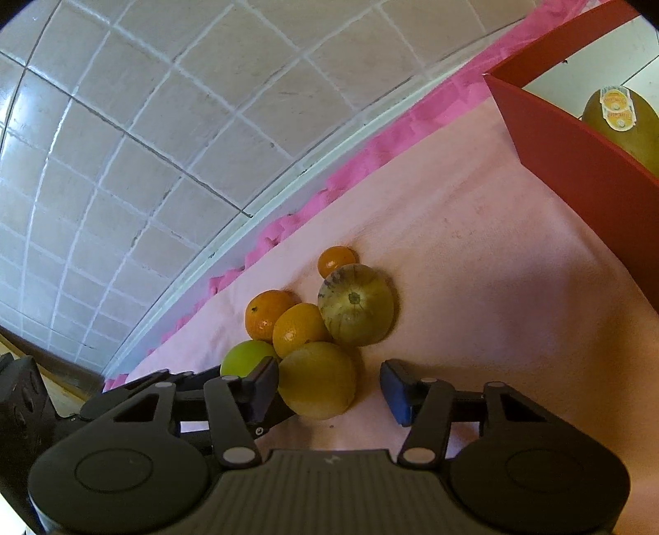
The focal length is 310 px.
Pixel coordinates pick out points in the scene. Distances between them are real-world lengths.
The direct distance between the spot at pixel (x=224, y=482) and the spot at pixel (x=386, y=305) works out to 5.1 inches.
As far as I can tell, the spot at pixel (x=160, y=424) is 2.5 inches from the camera.
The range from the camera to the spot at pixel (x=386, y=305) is 6.4 inches.
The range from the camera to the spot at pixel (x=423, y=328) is 6.2 inches.
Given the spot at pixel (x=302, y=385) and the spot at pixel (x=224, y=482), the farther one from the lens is the spot at pixel (x=302, y=385).
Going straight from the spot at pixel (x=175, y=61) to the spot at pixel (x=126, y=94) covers 2.1 inches.
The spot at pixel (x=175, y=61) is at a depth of 6.7 inches.
